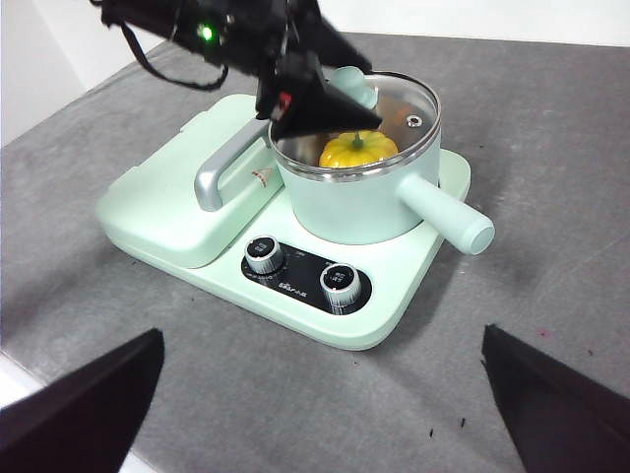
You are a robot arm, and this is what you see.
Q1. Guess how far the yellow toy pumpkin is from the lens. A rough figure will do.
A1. 418 millimetres

